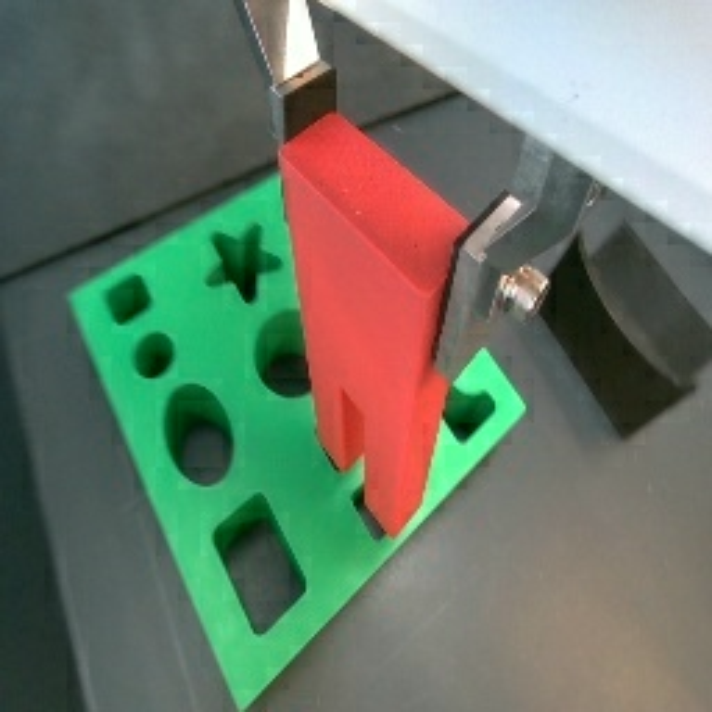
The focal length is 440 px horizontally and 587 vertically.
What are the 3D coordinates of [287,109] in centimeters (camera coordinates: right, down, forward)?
(-2.0, -6.1, 14.2)

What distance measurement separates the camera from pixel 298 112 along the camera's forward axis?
5.73 inches

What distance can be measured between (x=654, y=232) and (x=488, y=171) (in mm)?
185

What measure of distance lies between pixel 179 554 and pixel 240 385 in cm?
8.5

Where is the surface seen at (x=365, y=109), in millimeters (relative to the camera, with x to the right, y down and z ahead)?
(19, -195, 452)

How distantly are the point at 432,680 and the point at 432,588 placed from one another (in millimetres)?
43

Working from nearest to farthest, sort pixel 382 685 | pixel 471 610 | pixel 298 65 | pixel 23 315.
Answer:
pixel 298 65 < pixel 382 685 < pixel 471 610 < pixel 23 315

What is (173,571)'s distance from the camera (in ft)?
0.94

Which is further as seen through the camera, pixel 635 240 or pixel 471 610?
pixel 635 240

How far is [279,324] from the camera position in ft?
1.05

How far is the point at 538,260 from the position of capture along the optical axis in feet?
1.41

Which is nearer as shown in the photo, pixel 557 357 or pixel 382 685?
pixel 382 685

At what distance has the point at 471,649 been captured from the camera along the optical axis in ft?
0.96

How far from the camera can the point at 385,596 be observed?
29.7cm

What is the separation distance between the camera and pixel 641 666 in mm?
300

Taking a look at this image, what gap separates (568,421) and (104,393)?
372 millimetres

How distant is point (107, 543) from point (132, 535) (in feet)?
0.05

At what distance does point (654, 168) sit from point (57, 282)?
408 mm

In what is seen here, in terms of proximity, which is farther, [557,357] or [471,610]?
[557,357]

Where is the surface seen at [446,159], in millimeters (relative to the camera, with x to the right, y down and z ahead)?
(106, -160, 464)

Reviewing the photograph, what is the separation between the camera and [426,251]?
123 millimetres

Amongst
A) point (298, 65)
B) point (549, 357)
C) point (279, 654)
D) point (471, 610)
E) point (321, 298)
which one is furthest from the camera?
point (549, 357)

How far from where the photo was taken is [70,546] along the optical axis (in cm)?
28.5
